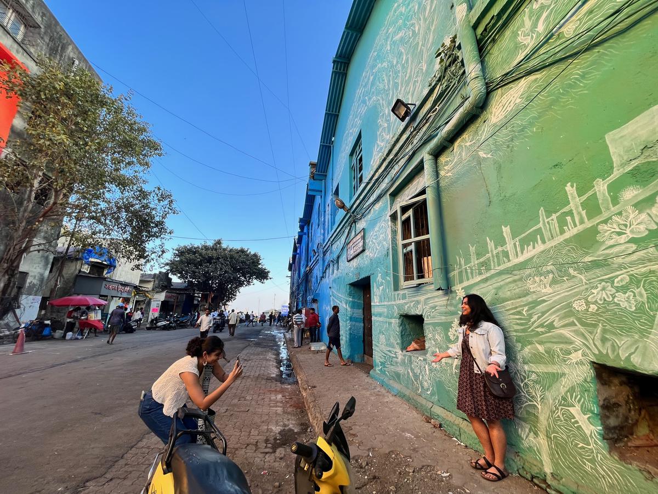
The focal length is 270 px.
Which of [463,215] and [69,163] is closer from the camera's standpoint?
[463,215]

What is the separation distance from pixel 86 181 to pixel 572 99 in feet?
48.6

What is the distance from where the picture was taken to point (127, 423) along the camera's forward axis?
3.82 meters

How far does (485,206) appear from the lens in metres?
3.06

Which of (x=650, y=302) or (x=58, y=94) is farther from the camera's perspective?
(x=58, y=94)

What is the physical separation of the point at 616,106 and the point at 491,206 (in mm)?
1193

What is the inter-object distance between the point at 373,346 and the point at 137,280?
29039mm

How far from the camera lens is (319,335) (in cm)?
1359

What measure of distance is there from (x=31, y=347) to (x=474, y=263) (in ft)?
51.3

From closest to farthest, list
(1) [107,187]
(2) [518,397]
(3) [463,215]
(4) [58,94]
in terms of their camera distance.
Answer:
1. (2) [518,397]
2. (3) [463,215]
3. (4) [58,94]
4. (1) [107,187]

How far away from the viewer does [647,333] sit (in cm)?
175

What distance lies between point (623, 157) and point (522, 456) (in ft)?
8.29

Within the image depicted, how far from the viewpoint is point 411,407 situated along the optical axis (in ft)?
13.3

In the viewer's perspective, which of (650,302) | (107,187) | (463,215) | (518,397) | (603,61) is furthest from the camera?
(107,187)

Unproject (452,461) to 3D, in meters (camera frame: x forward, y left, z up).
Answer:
(2.62, -1.18, -2.05)

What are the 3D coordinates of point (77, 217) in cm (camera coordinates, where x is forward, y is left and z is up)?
(1193, 1098, 130)

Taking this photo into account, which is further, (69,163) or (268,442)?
(69,163)

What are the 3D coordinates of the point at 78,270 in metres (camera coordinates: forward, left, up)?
(18.78, 17.22, -1.64)

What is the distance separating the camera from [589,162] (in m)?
2.10

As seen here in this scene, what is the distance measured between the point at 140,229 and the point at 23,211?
160 inches

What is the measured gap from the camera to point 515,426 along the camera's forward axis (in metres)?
2.50

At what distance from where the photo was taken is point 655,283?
1722 millimetres

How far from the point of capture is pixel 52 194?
11.8 meters
